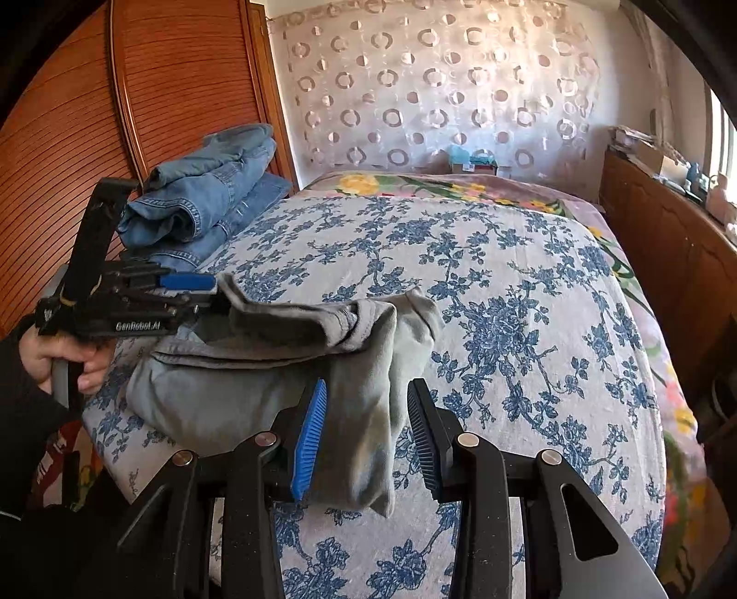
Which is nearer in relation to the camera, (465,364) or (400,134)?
(465,364)

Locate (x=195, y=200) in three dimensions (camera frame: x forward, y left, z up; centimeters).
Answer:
(27.9, 20.2, 13.6)

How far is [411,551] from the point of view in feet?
0.353

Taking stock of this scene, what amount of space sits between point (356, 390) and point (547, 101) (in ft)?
6.925

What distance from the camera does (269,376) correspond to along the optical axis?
0.585 feet

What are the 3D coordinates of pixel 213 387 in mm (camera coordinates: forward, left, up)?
(179, 107, -50)

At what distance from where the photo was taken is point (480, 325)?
211 mm

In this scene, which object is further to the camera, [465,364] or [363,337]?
[465,364]

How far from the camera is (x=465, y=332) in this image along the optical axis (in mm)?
208

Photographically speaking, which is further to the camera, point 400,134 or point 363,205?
point 400,134

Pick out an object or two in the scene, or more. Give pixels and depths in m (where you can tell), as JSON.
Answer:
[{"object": "pale curtain", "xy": [438, 83], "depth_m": 1.406}, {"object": "ribbed wooden wardrobe", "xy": [175, 83]}, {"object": "low wooden cabinet", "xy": [667, 249]}, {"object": "bed", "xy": [484, 276], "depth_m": 0.254}]

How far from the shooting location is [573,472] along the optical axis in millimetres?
56

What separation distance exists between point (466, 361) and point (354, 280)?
5.32 inches

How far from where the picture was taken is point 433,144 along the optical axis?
173.5cm

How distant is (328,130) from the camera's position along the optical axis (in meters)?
1.893

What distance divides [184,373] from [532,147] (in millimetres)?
2132

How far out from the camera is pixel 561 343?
185 millimetres

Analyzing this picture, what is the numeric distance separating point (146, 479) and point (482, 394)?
24.8 cm
